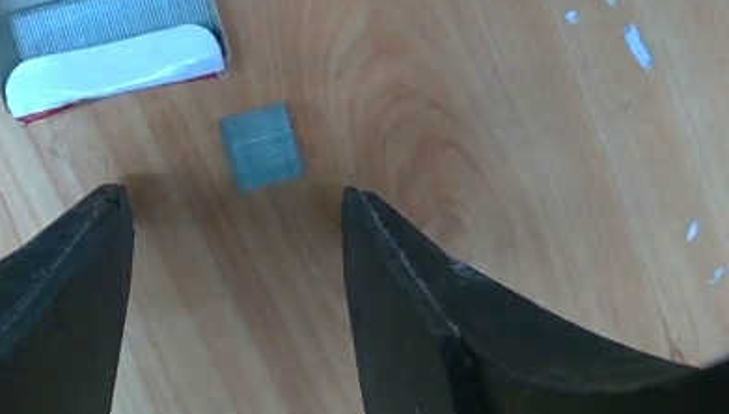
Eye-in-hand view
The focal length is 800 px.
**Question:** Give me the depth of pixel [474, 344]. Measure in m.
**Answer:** Maybe 0.08m.

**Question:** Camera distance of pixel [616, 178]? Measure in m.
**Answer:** I'd estimate 0.16m.

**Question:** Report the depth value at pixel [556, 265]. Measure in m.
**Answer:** It's about 0.16m away.

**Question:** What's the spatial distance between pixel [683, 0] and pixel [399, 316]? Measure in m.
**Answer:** Just about 0.08m.

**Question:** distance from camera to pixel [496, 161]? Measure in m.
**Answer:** I'd estimate 0.15m.

